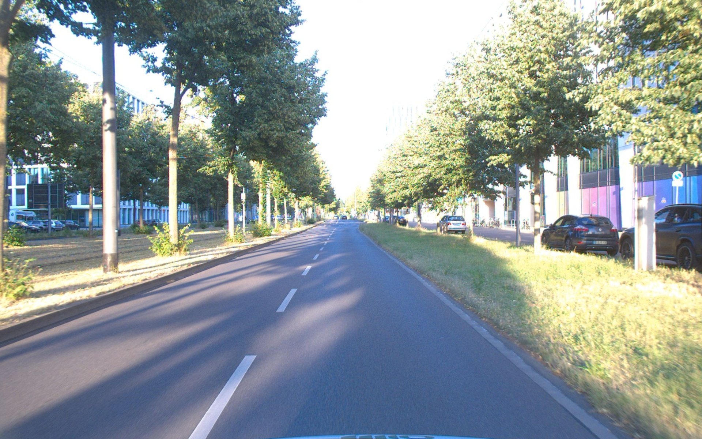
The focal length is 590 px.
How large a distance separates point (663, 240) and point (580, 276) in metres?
4.63

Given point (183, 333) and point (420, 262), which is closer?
point (183, 333)

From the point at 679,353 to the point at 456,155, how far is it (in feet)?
79.5

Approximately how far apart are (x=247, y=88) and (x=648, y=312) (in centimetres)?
2381

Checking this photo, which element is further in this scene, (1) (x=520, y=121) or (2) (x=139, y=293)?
(1) (x=520, y=121)

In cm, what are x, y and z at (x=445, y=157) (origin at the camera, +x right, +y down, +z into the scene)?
(457, -287, 3043)

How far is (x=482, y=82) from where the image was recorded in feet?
64.2

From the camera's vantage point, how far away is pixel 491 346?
23.0 ft

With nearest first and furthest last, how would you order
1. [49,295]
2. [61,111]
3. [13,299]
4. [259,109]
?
[13,299] → [49,295] → [259,109] → [61,111]

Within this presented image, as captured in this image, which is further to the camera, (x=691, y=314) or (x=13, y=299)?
(x=13, y=299)

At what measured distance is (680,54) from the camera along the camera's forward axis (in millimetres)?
9688

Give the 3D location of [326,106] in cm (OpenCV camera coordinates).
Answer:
(-148, -509, 2878)

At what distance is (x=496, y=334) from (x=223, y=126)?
2131 centimetres

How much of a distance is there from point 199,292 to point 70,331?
4000mm

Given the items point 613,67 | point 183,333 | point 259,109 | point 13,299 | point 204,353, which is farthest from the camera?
point 259,109

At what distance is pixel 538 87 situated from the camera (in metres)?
17.7

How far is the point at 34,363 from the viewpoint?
6018 millimetres

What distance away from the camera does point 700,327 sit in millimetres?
7356

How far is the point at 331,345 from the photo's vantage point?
7010mm

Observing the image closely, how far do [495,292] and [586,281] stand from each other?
2.56 meters

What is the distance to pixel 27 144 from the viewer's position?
29203 mm

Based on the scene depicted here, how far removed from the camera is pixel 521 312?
8.60 m

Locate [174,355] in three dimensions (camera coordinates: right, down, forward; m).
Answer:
(-1.99, 1.45, 6.45)
